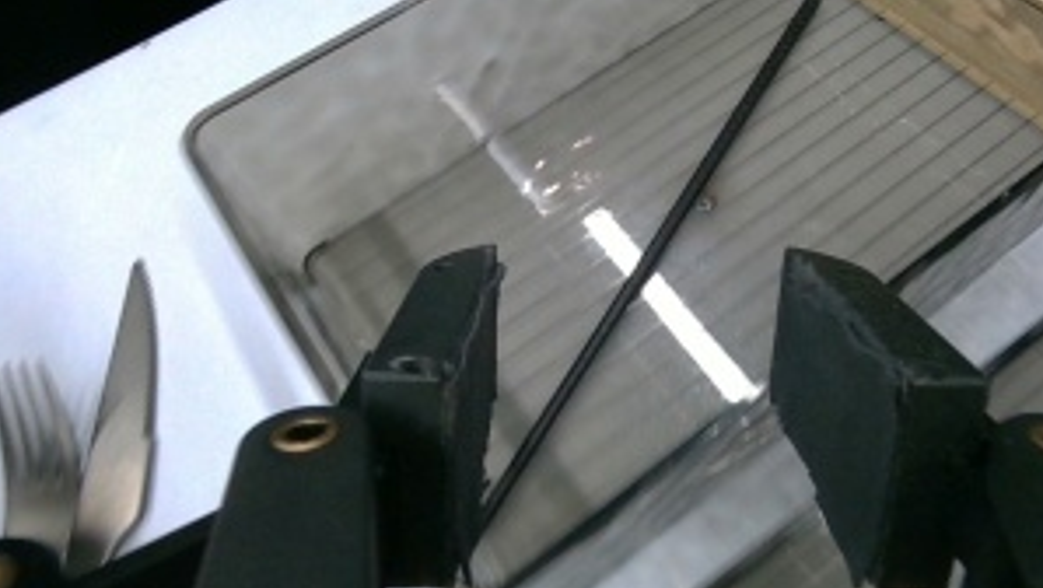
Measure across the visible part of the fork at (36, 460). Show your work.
Real size: about 2.3 cm
Opposite edges: (4, 464), (77, 456)
Apparent size = sqrt((77 - 4)^2 + (464 - 456)^2) = 73 px
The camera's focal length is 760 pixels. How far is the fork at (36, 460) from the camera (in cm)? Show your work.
Distance from the camera = focal length * real size / apparent size = 760 * 2.3 / 73 = 23.9 cm
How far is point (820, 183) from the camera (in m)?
0.266
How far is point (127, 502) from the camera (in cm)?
23.6
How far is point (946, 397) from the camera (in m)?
0.068
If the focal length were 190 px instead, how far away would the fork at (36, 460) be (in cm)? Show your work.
Distance from the camera = focal length * real size / apparent size = 190 * 2.3 / 73 = 6.0 cm
